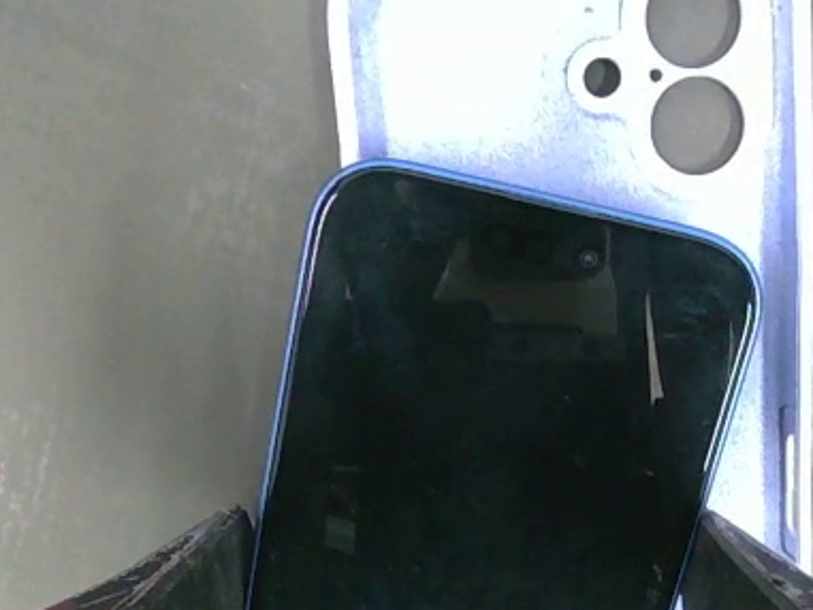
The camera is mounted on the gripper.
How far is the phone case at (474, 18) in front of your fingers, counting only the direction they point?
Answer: around 0.060 meters
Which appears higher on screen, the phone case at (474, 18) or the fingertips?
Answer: the phone case at (474, 18)
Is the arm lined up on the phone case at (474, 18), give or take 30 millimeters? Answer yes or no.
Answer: no
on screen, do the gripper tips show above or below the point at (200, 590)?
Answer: above
